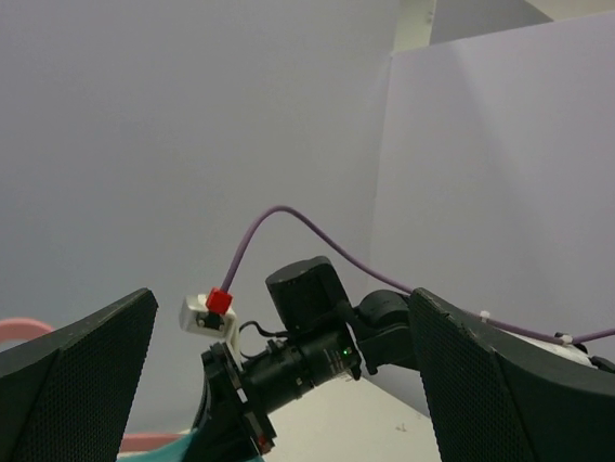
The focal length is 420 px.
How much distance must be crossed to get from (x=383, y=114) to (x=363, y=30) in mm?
222

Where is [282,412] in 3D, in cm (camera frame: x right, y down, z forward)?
(-6.4, 45.0, 102.8)

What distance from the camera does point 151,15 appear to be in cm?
75.2

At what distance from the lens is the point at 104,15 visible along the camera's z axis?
70.5 centimetres

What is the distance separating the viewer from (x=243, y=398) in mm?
398

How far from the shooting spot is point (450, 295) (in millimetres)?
1071

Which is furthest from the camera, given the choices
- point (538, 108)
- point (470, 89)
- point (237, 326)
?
point (470, 89)

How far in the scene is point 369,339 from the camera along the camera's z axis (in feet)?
1.284

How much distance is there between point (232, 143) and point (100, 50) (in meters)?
0.297

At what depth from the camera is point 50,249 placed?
2.365ft

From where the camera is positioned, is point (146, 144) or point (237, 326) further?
point (146, 144)

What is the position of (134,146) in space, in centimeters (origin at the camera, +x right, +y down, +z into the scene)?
(-32.0, -15.5, 77.9)

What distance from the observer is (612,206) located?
781 mm

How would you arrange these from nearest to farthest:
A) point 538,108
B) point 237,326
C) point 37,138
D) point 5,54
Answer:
point 237,326, point 5,54, point 37,138, point 538,108

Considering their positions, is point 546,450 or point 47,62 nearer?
point 546,450

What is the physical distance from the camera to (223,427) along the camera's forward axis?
38.8 cm

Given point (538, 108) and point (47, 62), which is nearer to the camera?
point (47, 62)

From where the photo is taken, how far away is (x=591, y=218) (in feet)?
2.658

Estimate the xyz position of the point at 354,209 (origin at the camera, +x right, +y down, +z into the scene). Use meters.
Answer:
(0.131, -0.058, 1.188)

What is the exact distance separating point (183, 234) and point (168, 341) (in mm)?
235

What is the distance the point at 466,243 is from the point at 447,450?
98.7cm

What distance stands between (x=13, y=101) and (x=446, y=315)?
764 mm

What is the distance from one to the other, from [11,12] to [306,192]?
2.176ft
